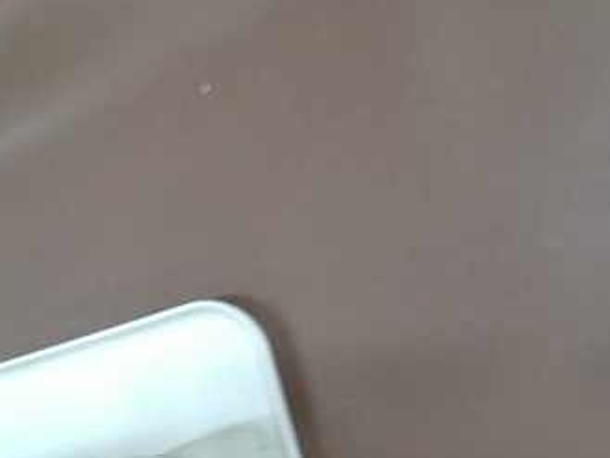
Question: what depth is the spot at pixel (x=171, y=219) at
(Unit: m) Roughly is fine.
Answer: 0.38 m

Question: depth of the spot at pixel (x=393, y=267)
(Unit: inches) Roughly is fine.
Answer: 14 in

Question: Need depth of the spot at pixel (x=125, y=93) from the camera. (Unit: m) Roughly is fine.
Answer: 0.39 m

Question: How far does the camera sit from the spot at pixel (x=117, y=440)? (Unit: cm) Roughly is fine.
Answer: 37 cm

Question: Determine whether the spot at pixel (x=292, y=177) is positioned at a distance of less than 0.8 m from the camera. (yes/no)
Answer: yes

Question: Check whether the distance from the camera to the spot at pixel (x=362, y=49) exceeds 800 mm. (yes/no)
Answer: no

